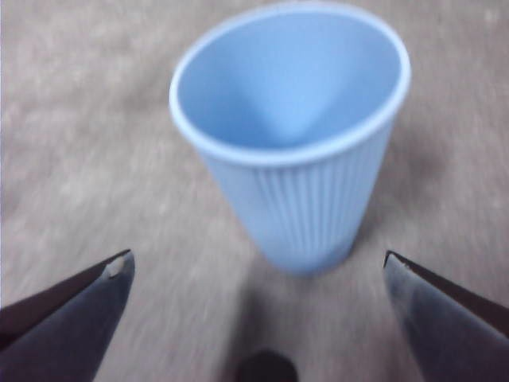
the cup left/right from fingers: 0.013 m right.
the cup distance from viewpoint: 0.173 m.
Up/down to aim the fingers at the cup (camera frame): Up.
